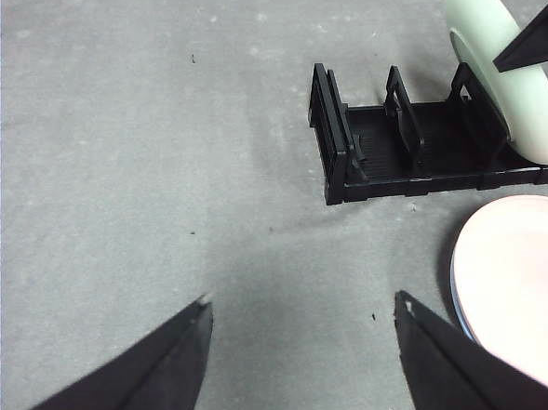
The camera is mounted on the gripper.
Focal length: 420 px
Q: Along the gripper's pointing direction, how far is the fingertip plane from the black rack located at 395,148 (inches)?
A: roughly 13.5 inches
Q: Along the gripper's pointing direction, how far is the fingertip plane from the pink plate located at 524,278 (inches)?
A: roughly 9.3 inches
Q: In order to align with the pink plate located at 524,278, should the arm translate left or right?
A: right
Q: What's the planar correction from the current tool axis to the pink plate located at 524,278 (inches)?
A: right 7.9 inches, then down 5.0 inches
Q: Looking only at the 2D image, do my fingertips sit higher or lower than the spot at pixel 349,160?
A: lower
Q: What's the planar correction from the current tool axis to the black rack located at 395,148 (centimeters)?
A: right 9.7 centimeters, then down 3.1 centimeters
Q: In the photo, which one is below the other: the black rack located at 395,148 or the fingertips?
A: the fingertips
